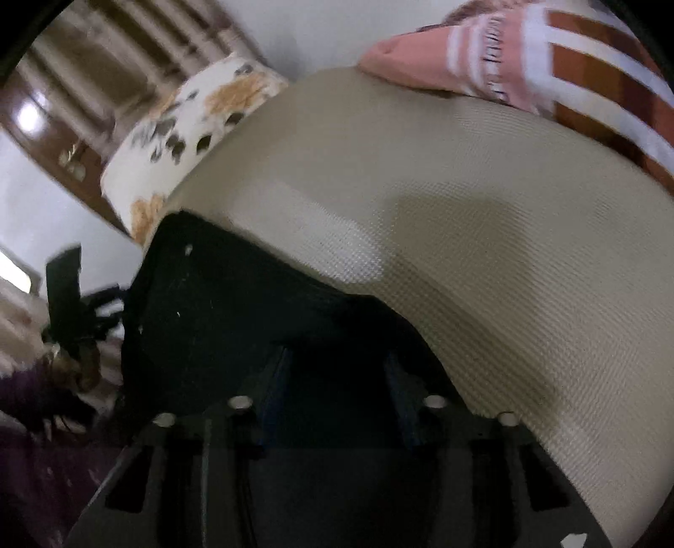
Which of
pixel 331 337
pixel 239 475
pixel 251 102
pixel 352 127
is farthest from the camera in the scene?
pixel 251 102

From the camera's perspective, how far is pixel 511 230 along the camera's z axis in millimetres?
115

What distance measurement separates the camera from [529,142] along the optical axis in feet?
0.410

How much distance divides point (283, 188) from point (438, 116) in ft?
0.544

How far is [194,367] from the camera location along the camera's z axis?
0.549 ft

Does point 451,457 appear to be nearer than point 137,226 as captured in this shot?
Yes

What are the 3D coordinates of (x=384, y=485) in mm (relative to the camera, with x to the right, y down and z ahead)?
(21, 87, 87)

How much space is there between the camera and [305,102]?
14.16 inches

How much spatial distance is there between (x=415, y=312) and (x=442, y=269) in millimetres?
27

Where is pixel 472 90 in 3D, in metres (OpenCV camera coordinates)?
(0.121, -0.174, 0.158)

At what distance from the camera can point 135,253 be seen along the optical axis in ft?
3.482

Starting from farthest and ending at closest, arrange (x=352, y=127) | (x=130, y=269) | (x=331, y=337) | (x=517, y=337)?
(x=130, y=269)
(x=352, y=127)
(x=331, y=337)
(x=517, y=337)

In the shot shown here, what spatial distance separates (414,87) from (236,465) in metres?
0.346

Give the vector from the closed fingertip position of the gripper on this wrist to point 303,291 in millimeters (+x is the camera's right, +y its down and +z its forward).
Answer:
(-20, -33, 26)

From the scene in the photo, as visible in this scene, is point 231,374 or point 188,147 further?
point 188,147

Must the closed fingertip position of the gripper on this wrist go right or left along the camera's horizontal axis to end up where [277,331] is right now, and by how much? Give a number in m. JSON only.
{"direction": "left", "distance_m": 0.036}

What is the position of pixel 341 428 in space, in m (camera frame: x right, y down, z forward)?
(0.003, 0.069, 0.112)

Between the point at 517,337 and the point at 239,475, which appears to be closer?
the point at 239,475

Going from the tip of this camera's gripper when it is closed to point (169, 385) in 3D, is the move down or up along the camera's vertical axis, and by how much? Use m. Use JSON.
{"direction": "down", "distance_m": 0.047}

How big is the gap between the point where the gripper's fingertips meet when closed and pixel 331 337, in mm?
12

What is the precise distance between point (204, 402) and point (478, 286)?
186 mm

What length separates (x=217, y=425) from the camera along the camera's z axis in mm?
65

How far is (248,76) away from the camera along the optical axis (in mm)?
515

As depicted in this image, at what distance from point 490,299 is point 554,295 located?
0.116 feet

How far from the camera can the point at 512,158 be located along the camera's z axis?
0.130 meters

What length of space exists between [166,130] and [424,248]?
753 mm

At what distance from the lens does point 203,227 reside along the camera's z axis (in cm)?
23.5
